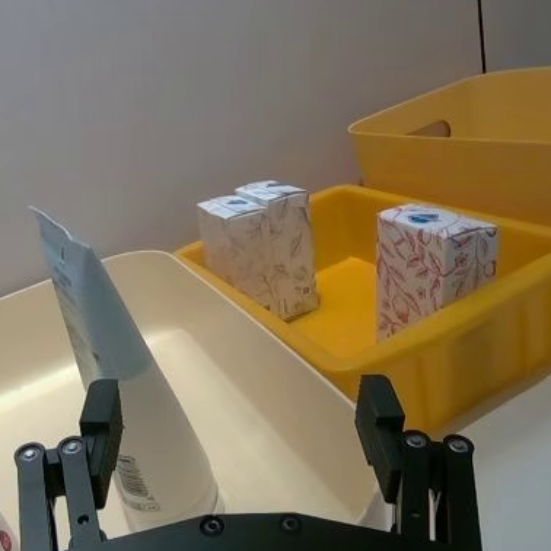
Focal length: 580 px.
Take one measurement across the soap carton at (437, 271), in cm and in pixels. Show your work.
True span ≈ 6.7 cm
Opposite edges: (378, 271), (496, 271)
Apparent span = 496 - 378 = 118 px
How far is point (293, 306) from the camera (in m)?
0.452
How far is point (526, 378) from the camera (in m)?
0.336
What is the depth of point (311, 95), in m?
0.512
